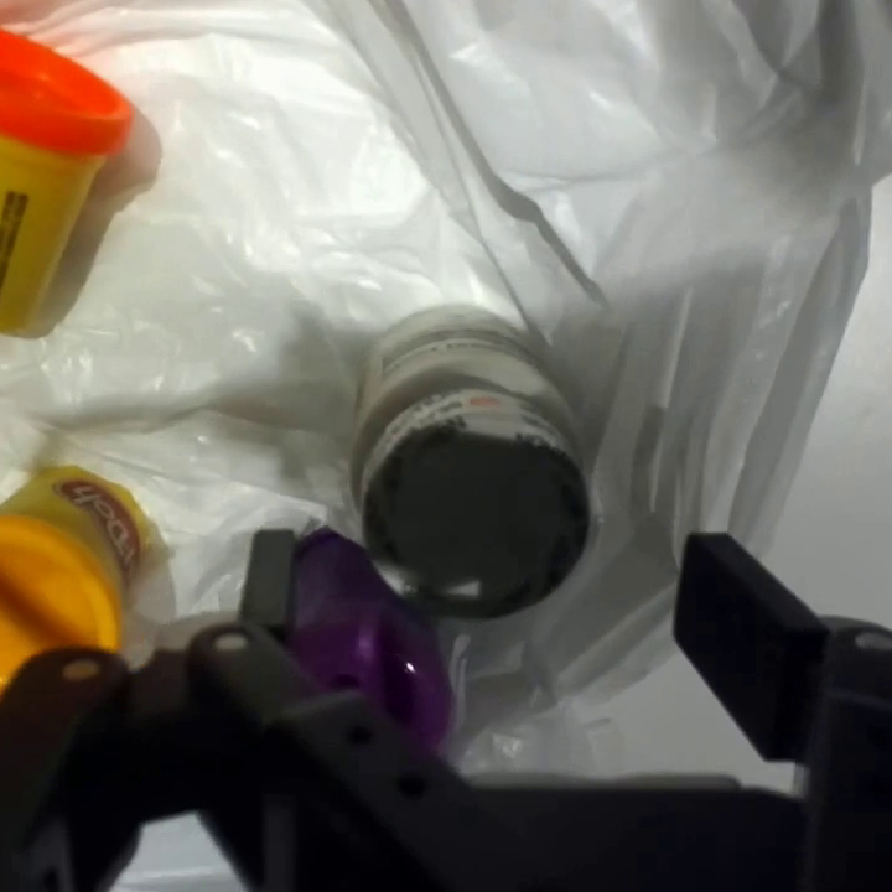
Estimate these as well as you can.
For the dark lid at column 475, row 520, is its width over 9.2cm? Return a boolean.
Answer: False
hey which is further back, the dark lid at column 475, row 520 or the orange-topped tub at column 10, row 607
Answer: The orange-topped tub.
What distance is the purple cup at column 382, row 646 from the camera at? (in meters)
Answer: 0.195m.
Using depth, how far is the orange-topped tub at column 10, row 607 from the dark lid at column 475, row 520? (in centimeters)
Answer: 11.2cm.
